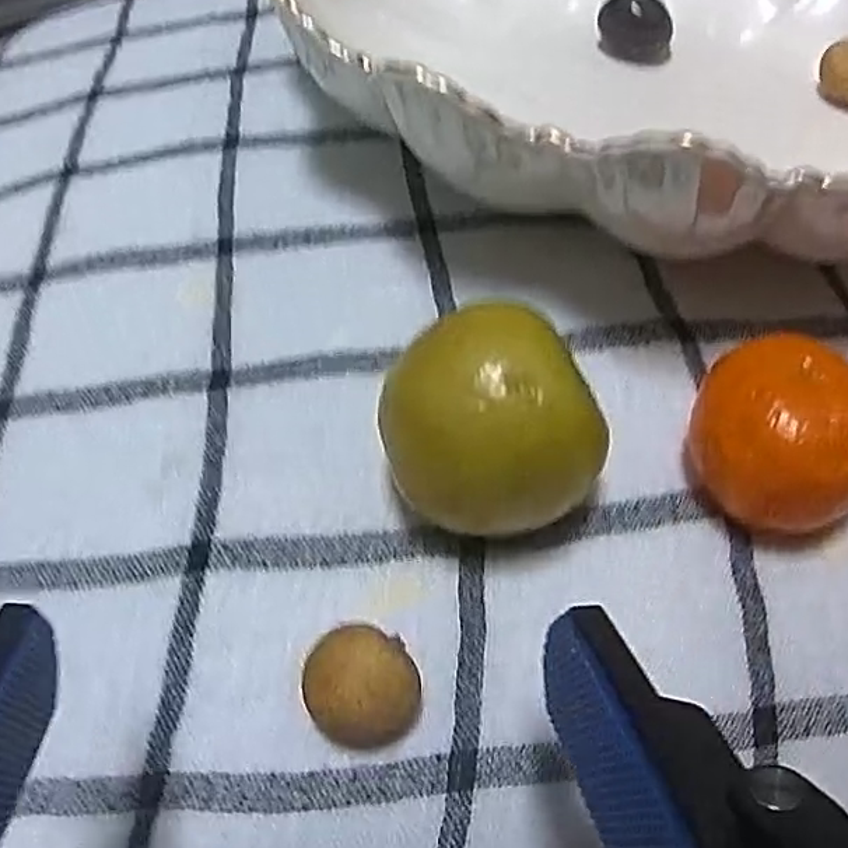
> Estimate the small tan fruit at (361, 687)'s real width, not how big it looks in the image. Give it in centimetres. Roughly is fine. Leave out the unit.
2
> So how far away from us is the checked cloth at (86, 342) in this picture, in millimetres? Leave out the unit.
238
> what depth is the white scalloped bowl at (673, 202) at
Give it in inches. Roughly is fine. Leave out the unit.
7
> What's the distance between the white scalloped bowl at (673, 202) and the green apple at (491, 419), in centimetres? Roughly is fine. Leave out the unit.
7
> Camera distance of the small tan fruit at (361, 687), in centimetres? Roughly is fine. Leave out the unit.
15
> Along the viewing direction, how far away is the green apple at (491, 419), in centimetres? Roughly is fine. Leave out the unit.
16
